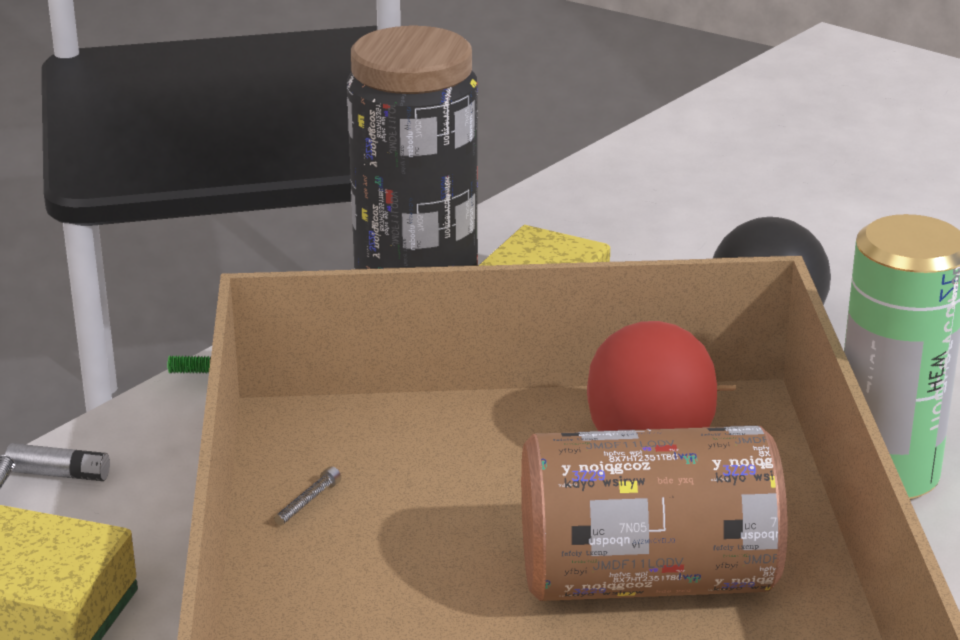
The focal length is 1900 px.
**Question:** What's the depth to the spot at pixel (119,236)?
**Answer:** 2813 mm

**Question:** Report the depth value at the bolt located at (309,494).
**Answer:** 916 mm

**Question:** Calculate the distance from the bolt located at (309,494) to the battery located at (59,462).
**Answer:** 128 mm

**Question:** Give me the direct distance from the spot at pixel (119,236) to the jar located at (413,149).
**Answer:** 1845 mm

